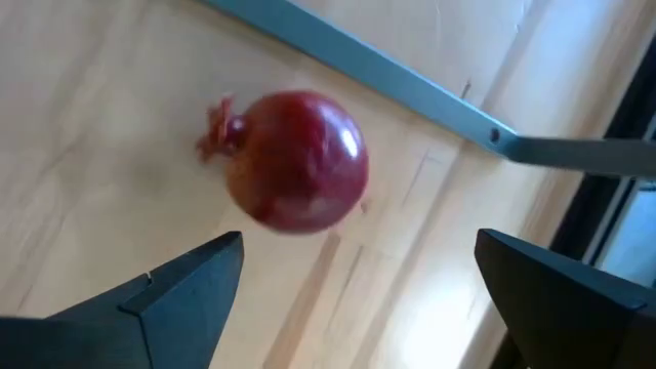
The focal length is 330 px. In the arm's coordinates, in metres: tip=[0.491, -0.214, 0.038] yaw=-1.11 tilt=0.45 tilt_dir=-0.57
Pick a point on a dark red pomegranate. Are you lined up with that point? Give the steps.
Dark red pomegranate: at (292, 142)
Going straight down, the gripper lands at: (325, 217)
Gap right in the image ≈ -0.024 m
Gap up in the image ≈ 0.032 m
Image right, in the arm's axes = (cos(yaw), sin(yaw)) = (cos(-1.11), sin(-1.11)) = (0.445, -0.896)
Image up, in the arm's axes = (-sin(yaw), cos(yaw)) = (0.896, 0.445)
Move = gap right × image right + gap up × image up = -0.024 × (0.445, -0.896) + 0.032 × (0.896, 0.445) = (0.018, 0.036) m
Target = tip + move = (0.491, -0.214) + (0.018, 0.036) = (0.509, -0.178) m
Length of the move = √(0.018² + 0.036²) = 0.040 m
Lined up (within 0.02 m)? 0.040 ≥ 0.02, so no
